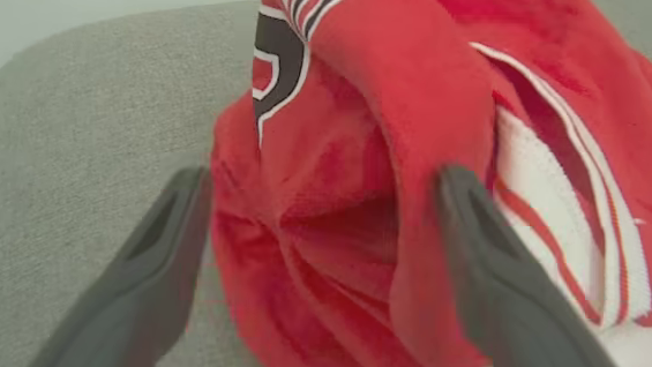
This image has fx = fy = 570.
How far into the scene is point (60, 51), counting from the camera?
Answer: ~280mm
How far into the scene is point (34, 244), counting from the camera?
Answer: ~195mm
How far into the scene is point (150, 62), counting from the camera?
Answer: ~262mm
How far into the scene is point (254, 330), counting from the camera?
Answer: ~151mm
How far into the scene is point (192, 118), counting from the camera?
Answer: ~233mm
How far into the scene is point (98, 209), counting from the camera?
Answer: ~200mm
